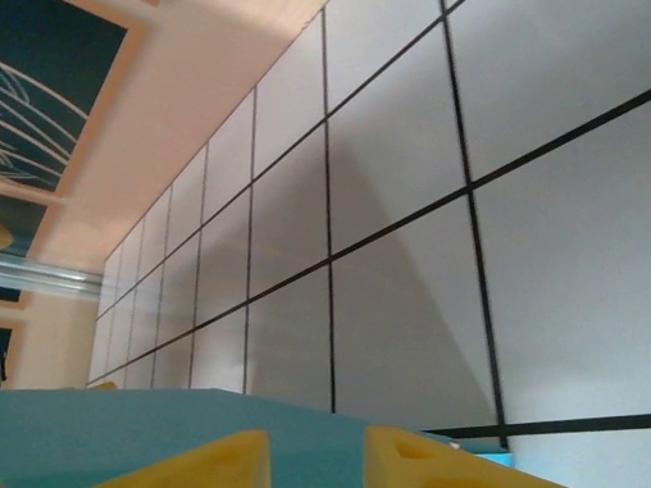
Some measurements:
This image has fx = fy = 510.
Looking at the point at (291, 163) and the point at (477, 318), the one further back is the point at (291, 163).
The distance between the lens and the point at (567, 342) is 6.8 inches.
The point at (611, 372) sits 6.2 inches from the camera.
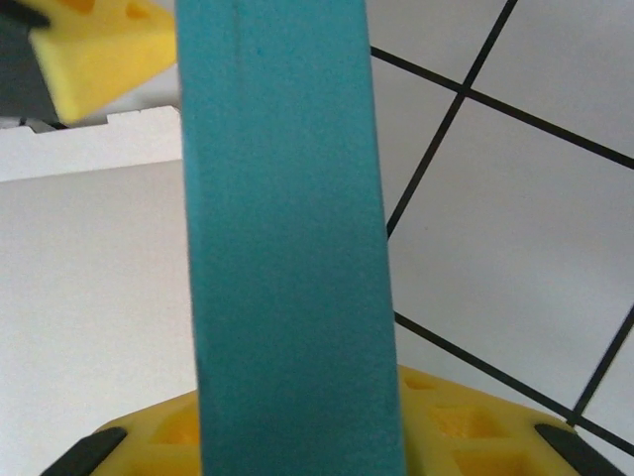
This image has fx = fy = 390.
Looking at the point at (99, 218) and the point at (427, 364), the one further back is the point at (99, 218).
The distance between the lens and the point at (107, 99) is 4.4 inches.
The point at (623, 338) sits 6.0 inches from the camera.
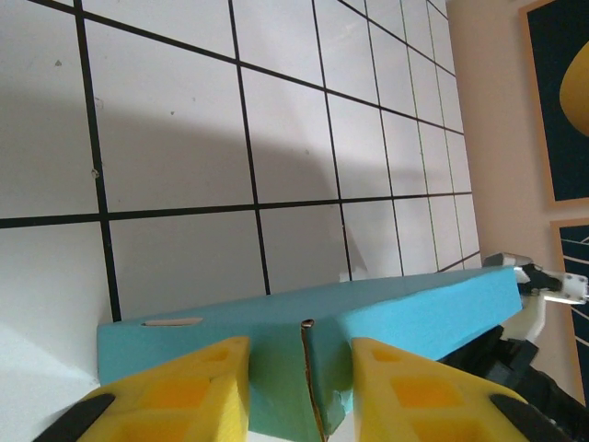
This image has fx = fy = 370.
Looking at the point at (285, 204) and the point at (427, 85), the one further back is the point at (427, 85).
The distance between the lens and the point at (294, 154) is 11.2 inches.
The point at (247, 211) sits 9.5 inches from the camera.
